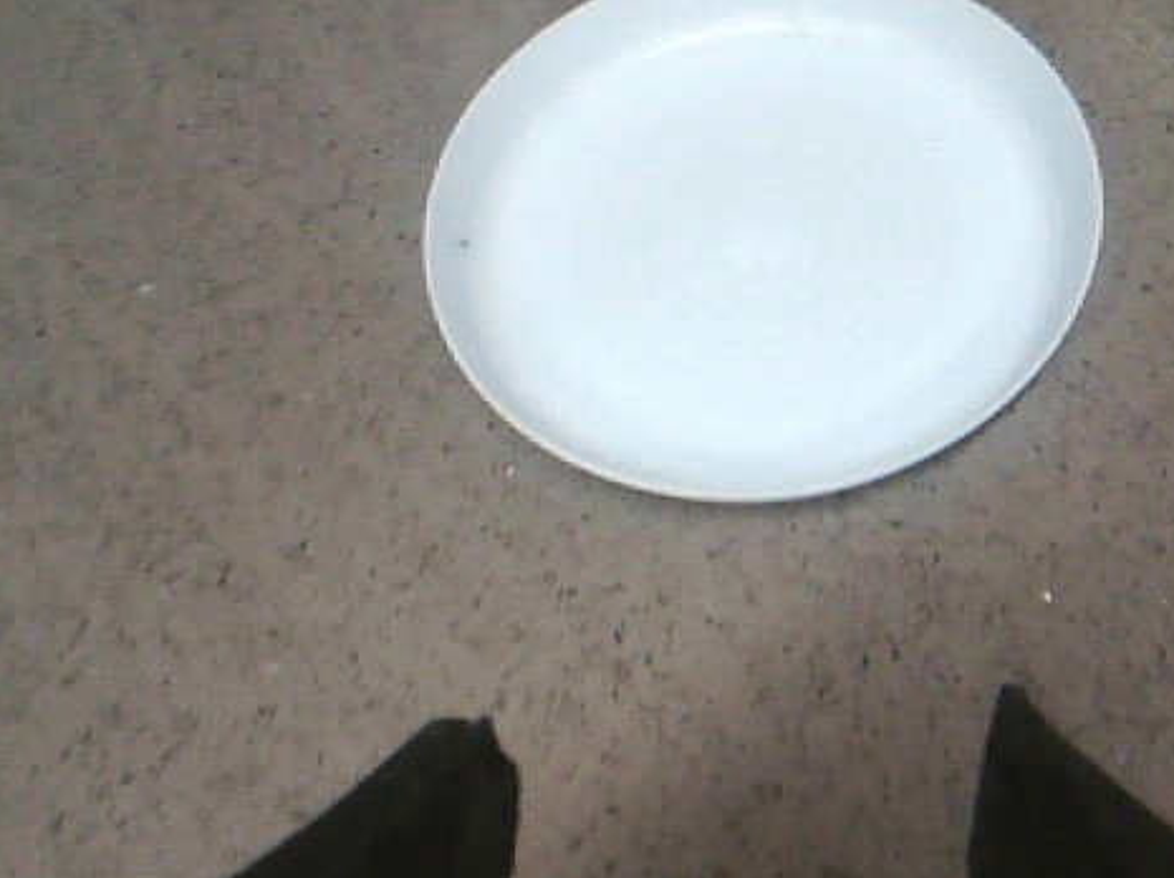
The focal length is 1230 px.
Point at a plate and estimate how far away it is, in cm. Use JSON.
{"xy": [761, 230], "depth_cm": 35.4}
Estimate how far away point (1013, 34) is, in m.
0.35
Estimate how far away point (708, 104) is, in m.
0.38
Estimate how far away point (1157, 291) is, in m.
0.34
